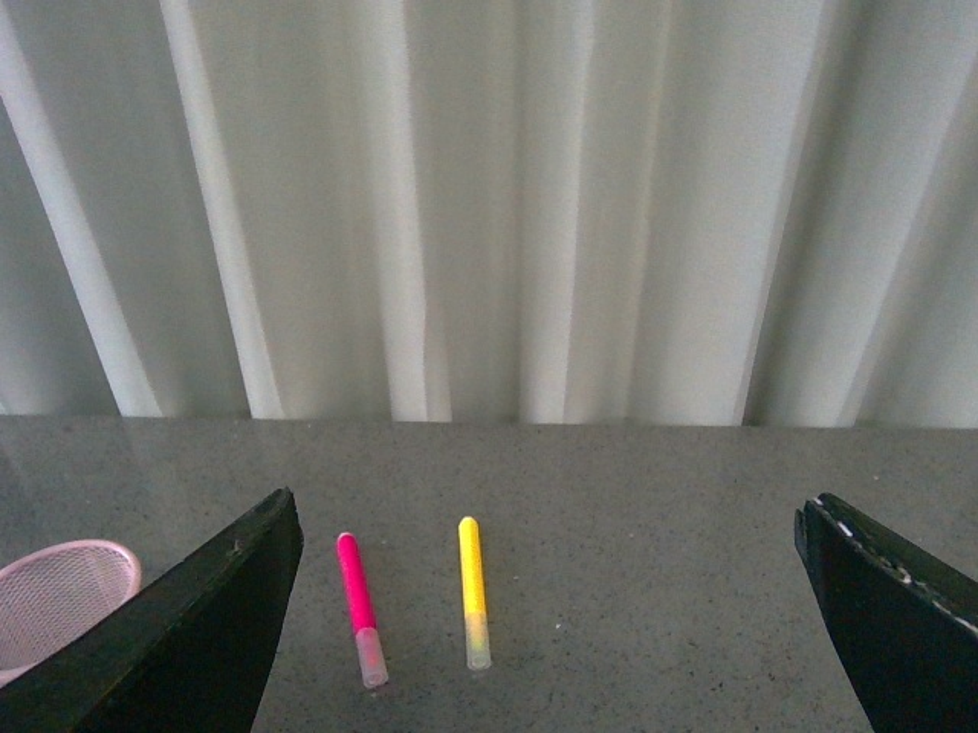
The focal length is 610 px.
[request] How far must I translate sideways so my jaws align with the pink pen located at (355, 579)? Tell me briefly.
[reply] From here, 10.7 cm left.
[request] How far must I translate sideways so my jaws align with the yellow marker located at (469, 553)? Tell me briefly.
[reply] From here, 2.4 cm left.
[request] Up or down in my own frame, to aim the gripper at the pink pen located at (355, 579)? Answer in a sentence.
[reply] Go down.
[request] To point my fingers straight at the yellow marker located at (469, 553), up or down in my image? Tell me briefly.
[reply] Down in the wrist-cam view.
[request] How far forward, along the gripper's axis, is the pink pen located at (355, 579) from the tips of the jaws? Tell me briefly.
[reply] 23.1 cm along the approach axis.
